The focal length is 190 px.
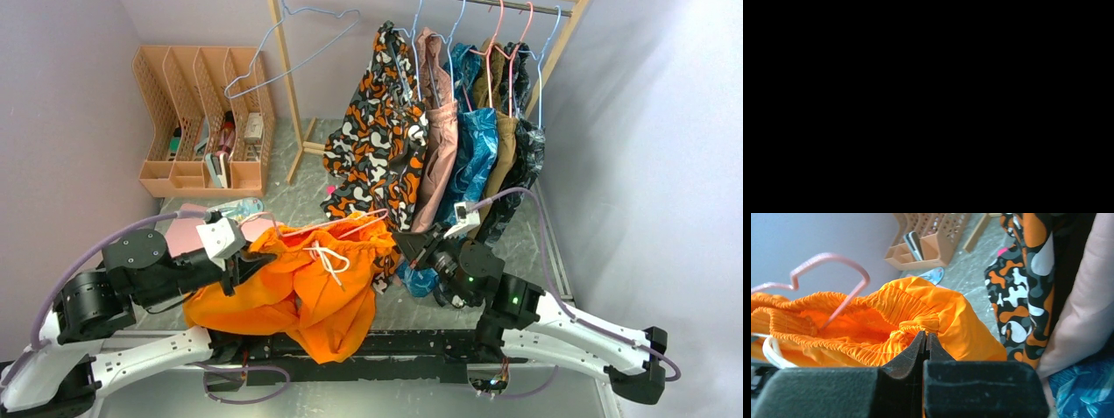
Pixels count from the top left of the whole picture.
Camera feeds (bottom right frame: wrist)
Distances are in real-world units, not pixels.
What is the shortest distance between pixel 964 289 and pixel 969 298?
0.125 feet

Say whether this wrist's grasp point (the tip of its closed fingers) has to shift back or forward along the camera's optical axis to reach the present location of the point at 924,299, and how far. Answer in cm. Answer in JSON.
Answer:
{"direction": "forward", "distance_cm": 3.2}

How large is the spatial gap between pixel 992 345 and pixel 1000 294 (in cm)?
24.0

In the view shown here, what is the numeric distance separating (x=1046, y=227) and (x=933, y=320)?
0.372ft

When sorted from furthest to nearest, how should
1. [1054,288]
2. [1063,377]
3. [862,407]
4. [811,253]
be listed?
1. [811,253]
2. [1063,377]
3. [1054,288]
4. [862,407]

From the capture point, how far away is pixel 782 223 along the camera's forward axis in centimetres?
59.0

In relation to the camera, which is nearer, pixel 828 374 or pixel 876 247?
pixel 828 374

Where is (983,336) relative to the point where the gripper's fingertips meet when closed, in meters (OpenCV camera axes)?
(0.054, 0.003, 0.036)

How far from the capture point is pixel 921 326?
0.166 meters

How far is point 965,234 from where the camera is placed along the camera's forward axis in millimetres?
625

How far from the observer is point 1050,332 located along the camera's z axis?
0.193 metres

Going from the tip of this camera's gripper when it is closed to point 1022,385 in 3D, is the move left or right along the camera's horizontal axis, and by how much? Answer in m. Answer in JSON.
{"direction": "right", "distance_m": 0.021}

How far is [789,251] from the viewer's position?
0.609 meters

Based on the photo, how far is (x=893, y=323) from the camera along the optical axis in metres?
0.189

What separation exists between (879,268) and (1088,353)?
2.538 ft

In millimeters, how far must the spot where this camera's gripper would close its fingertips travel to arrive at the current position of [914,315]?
42

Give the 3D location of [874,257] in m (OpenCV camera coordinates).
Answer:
(-0.260, -0.242, 0.784)

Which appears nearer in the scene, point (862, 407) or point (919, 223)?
point (862, 407)

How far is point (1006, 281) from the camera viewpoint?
41.1cm

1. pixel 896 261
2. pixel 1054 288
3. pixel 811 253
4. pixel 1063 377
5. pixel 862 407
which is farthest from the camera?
pixel 896 261

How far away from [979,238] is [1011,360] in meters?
0.388

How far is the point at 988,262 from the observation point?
0.499m

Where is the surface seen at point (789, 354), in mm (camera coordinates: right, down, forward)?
(-159, 44, 201)

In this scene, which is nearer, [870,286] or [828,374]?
[828,374]

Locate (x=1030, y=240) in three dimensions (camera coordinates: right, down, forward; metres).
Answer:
(0.072, -0.057, 0.142)

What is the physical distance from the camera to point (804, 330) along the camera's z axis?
0.674ft

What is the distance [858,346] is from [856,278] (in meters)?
0.657
